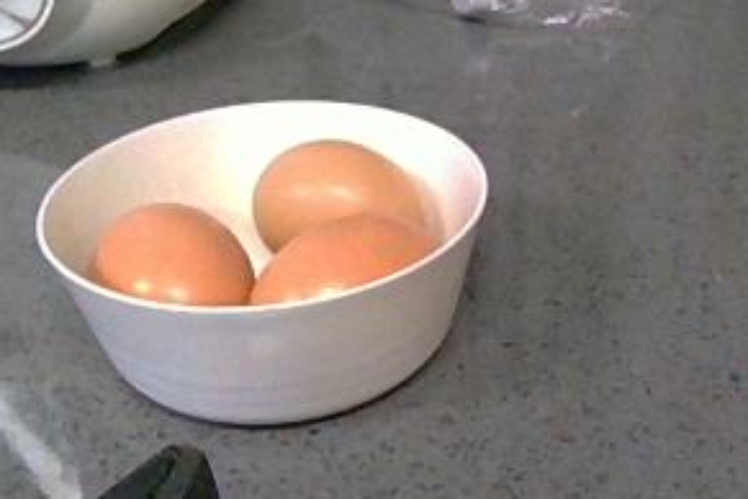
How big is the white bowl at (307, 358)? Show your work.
True span ≈ 10.2 cm
Edges: (52, 262), (466, 262)
Apparent span = 466 - 52 = 414 px
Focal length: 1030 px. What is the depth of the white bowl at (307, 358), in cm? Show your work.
Depth = focal length * true span / apparent span = 1030 * 10.2 / 414 = 25.4 cm
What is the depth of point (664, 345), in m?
0.299
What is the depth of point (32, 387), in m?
0.277
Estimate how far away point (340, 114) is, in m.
0.323
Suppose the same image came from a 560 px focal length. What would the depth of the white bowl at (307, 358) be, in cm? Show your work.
Depth = focal length * true span / apparent span = 560 * 10.2 / 414 = 13.8 cm
